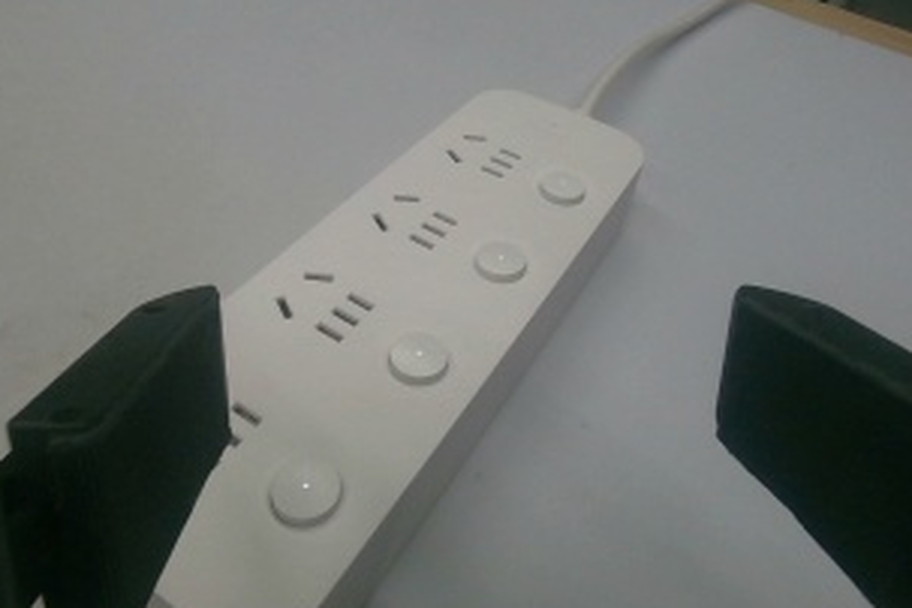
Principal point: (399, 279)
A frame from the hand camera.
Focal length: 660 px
**Please state where the round white button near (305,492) is relative to the camera as three numbers (x, y, z) in metres, using axes x right, y down, z forward.**
(-0.019, 0.043, 0.132)

**Along the camera axes (x right, y down, z forward), how far is the power strip from the camera in each direction? Give signed values in metres.**
(-0.002, 0.011, 0.168)

